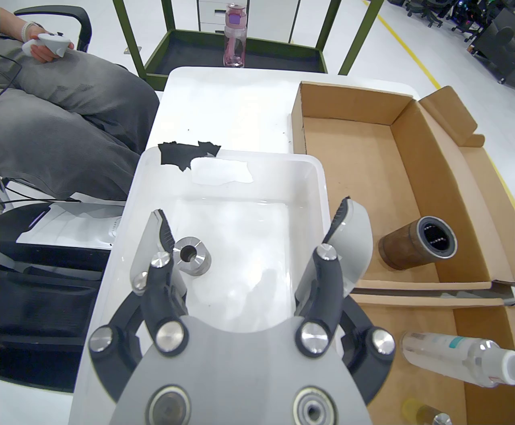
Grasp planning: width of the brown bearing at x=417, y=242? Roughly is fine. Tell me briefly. Close to 52 millimetres.
